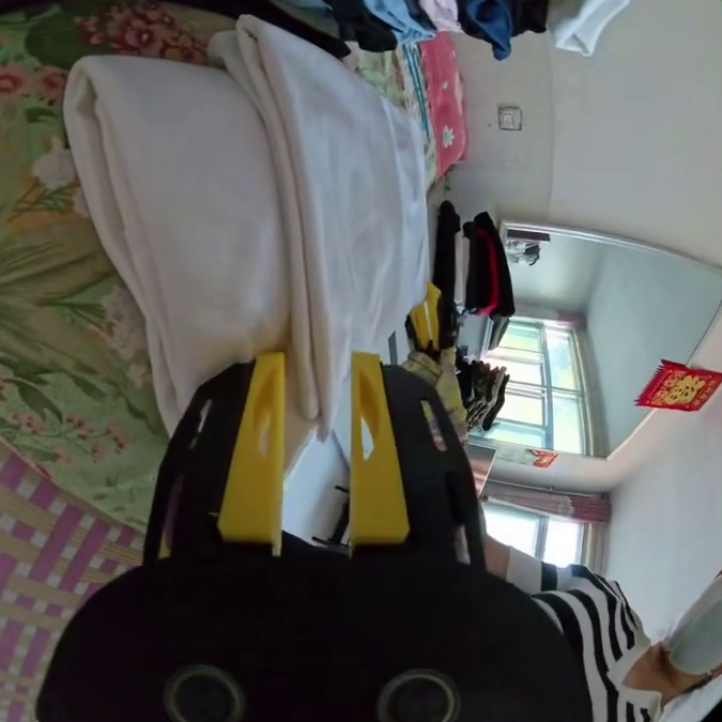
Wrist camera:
the spot at pixel <500, 170> z distance from camera: 5 feet.
closer to viewer the spot at pixel <571, 502> vs the spot at pixel <90, 335>: The spot at pixel <90, 335>.
the spot at pixel <539, 458> distance from viewpoint: 10 feet.
the spot at pixel <541, 462> camera depth: 10 feet.
distance camera to the spot at pixel <439, 225>: 5 feet.
